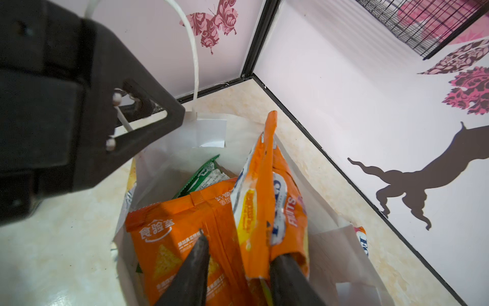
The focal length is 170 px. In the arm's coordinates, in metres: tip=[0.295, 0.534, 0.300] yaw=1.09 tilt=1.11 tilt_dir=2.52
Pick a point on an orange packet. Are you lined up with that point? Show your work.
Orange packet: at (163, 226)
Where the gripper would land if lowered vertically: (235, 242)
Offset right in the image ≈ -0.045 m
Offset up in the image ≈ 0.018 m
Image right, in the arm's axes = (cos(yaw), sin(yaw)) = (cos(1.09), sin(1.09)) = (0.462, 0.887)
Image up, in the arm's axes = (-sin(yaw), cos(yaw)) = (-0.887, 0.462)
Move = offset right × image right + offset up × image up = -0.045 × (0.462, 0.887) + 0.018 × (-0.887, 0.462) = (-0.037, -0.032) m
Goal = tip + move = (0.295, 0.534) + (-0.037, -0.032) = (0.258, 0.502) m
Length of the move = √((-0.037)² + (-0.032)²) = 0.049 m
Lined up (within 0.02 m)? 0.049 ≥ 0.02, so no
